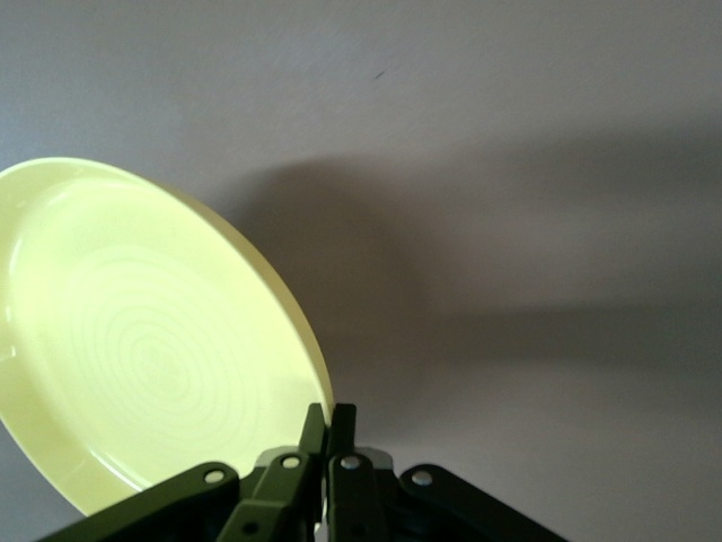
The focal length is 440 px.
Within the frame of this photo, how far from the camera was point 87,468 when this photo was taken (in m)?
0.221

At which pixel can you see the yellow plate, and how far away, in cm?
[147, 350], 19.1 cm

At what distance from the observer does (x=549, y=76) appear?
18.8 cm

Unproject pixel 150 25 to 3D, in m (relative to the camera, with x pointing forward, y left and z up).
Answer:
(0.230, 0.114, 0.132)

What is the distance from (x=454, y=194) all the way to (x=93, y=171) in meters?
0.155

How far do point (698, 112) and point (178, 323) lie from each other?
0.755ft

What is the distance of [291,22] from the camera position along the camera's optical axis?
0.689 ft

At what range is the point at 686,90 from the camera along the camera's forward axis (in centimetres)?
17.6

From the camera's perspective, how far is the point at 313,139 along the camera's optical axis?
0.744 ft

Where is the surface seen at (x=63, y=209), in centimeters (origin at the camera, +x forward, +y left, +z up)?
(17.5, 12.2, 2.6)

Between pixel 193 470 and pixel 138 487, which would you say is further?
pixel 138 487

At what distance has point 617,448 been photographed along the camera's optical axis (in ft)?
0.778

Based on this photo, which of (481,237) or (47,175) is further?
(481,237)

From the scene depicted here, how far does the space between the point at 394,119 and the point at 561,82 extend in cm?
7.5

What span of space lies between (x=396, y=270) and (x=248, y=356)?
0.097m

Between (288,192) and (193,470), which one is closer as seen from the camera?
(193,470)

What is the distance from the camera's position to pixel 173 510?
0.098m

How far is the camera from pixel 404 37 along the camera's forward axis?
0.199 metres
